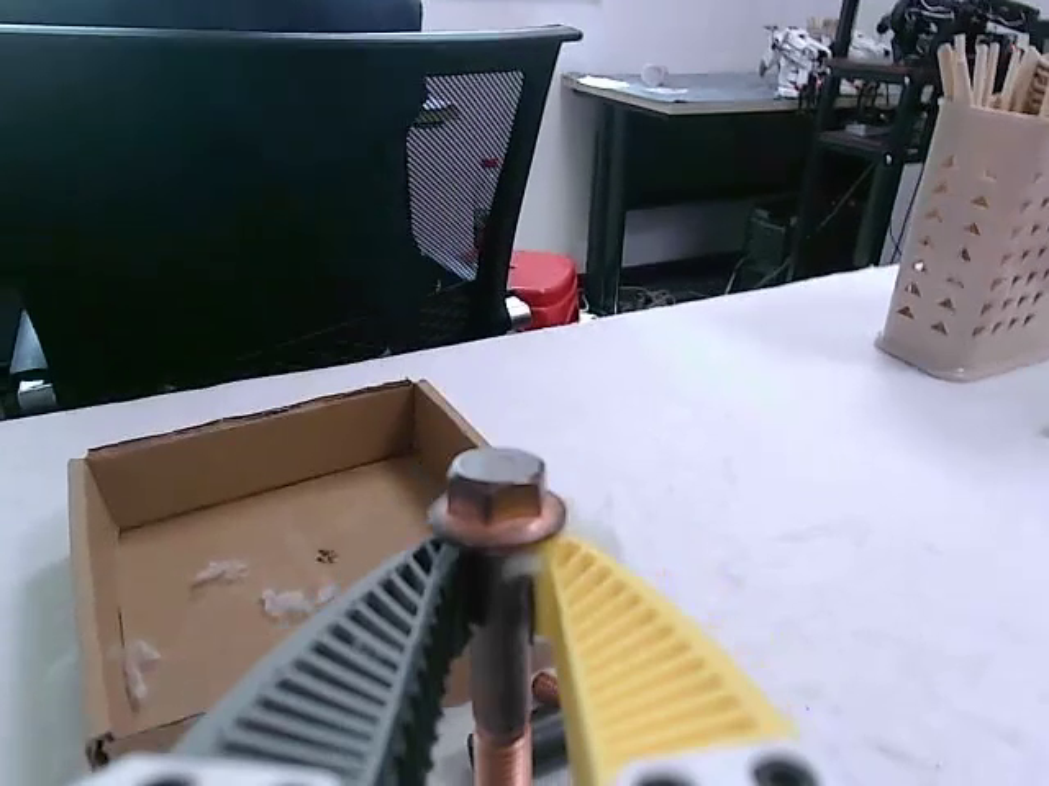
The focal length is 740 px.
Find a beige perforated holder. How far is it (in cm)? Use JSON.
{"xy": [967, 311], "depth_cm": 47.1}
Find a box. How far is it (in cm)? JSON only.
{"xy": [315, 490], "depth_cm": 36.5}
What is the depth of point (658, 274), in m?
2.418
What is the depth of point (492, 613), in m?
0.120
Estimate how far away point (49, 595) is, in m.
0.308
